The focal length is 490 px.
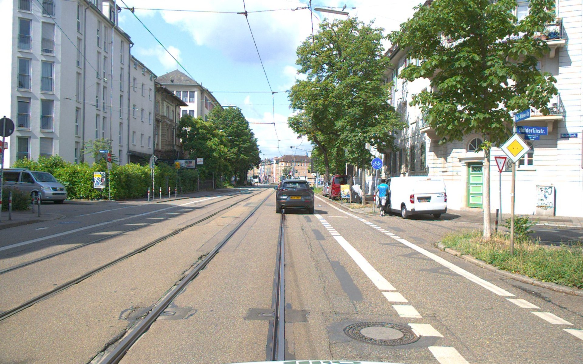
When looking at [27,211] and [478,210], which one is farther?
[478,210]

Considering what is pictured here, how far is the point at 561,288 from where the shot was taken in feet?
25.1

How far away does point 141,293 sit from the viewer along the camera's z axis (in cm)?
646

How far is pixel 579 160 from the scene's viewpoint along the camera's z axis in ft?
74.3

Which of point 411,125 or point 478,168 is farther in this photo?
point 411,125

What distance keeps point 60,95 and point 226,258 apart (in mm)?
32611

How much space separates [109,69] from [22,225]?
34.3m

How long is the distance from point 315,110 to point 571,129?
16.0 meters

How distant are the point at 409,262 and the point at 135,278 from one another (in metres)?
4.99

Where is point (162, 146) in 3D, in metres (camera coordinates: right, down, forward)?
(-18.42, -4.31, 67.65)

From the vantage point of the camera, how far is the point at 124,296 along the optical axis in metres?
6.37

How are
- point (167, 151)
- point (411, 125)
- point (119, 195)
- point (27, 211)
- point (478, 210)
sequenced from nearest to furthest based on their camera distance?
1. point (27, 211)
2. point (478, 210)
3. point (119, 195)
4. point (411, 125)
5. point (167, 151)

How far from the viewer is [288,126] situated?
5316 cm

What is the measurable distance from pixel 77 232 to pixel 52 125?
2622 centimetres

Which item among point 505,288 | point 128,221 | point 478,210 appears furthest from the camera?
point 478,210

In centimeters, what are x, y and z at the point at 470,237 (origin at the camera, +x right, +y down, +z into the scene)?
(430, 137, 1209)

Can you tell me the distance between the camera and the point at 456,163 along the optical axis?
2661cm

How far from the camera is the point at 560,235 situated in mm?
15433

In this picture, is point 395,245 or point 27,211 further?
point 27,211

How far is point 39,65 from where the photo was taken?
35.7 meters

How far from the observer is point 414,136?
111ft

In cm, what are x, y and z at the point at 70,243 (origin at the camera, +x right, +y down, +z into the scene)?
(-531, 145, 1155)

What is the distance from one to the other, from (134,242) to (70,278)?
431 cm
